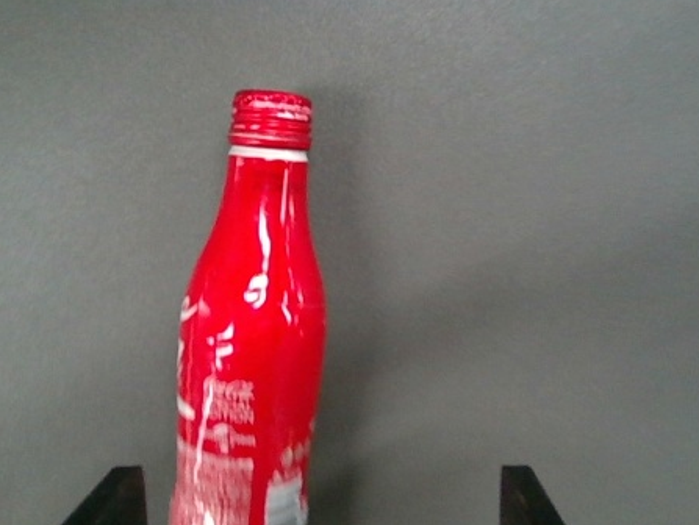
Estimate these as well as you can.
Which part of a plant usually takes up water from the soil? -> The roots
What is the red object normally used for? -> Holding a drink
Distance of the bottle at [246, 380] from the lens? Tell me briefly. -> Roughly 19.6 centimetres from the viewpoint.
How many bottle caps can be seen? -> There is one bottle cap.
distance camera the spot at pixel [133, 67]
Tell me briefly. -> The spot at pixel [133, 67] sits about 23.0 centimetres away.
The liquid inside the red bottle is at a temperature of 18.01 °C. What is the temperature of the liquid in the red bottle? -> 18.01 °C
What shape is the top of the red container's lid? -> Round
